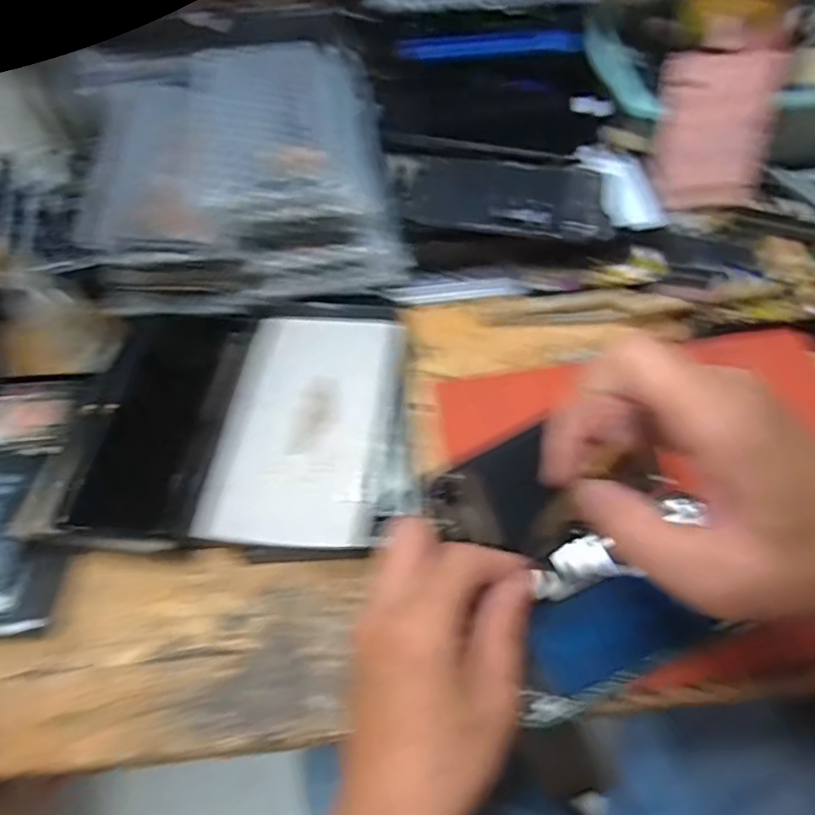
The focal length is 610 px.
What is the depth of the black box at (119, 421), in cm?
38.7
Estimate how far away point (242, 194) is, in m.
0.407
